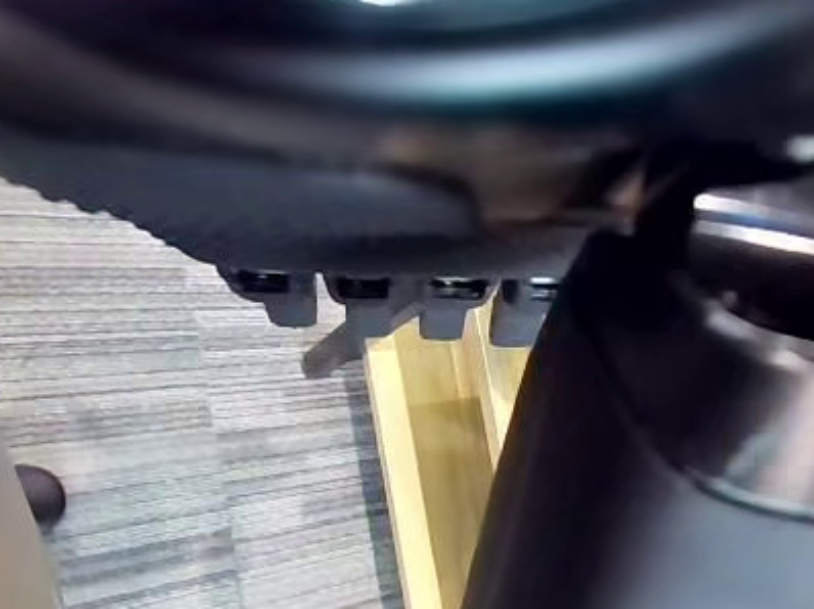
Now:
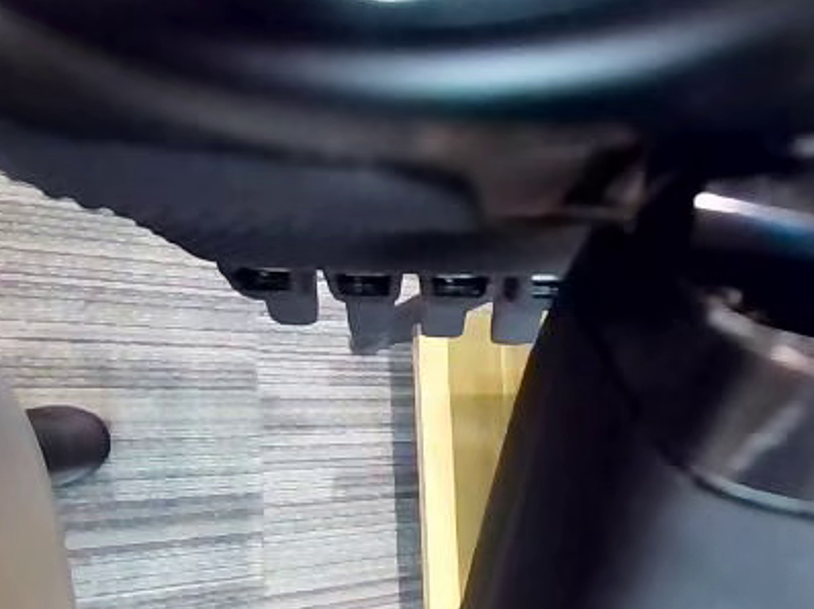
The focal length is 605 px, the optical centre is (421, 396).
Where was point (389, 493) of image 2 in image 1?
[360, 513]
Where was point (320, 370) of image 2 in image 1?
[275, 399]
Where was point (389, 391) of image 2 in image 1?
[348, 410]
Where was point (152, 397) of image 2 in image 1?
[105, 446]
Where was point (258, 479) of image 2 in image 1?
[225, 515]
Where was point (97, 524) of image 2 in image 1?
[62, 582]
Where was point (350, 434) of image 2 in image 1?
[313, 458]
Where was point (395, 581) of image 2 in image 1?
[378, 601]
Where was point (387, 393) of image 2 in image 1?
[347, 413]
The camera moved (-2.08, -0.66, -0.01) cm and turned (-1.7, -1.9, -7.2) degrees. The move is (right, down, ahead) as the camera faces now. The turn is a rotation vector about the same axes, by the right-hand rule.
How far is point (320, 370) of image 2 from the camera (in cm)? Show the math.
Match in image 1: (275, 399)
Lens distortion: small
Without the rotation = (275, 399) rotated by (1.7, 1.9, 7.2) degrees = (298, 364)
Shift in x = 298 - 320 = -22 px
Pixels from centre = 298 - 421 = -123 px
Depth = (focal length × move right - pixels from centre × move ahead) / shift = (605 × (-2.08) - (-123) × (-0.01)) / (-22) = (-1258.4 - 1.23) / (-22) = -1259.63 / (-22) = 57.3 cm
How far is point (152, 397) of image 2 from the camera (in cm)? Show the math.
Match in image 1: (105, 446)
Lens distortion: small
Without the rotation = (105, 446) rotated by (1.7, 1.9, 7.2) degrees = (128, 389)
Shift in x = 128 - 152 = -24 px
Pixels from centre = 128 - 421 = -293 px
Depth = (focal length × move right - pixels from centre × move ahead) / shift = (605 × (-2.08) - (-293) × (-0.01)) / (-24) = (-1258.4 - 2.93) / (-24) = -1261.33 / (-24) = 52.6 cm
